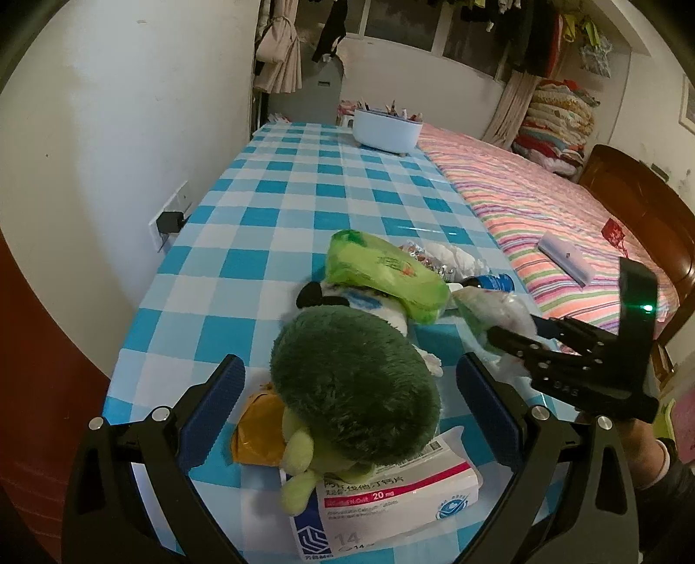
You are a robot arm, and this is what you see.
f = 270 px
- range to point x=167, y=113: 467 millimeters
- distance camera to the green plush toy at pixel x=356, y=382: 112 millimeters
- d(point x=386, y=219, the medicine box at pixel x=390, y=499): 404 millimeters
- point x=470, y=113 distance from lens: 2222 millimeters
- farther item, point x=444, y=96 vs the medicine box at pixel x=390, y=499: Point x=444, y=96
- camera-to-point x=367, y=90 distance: 2079 millimeters
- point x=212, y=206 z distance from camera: 404 millimeters
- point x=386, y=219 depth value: 445 millimeters
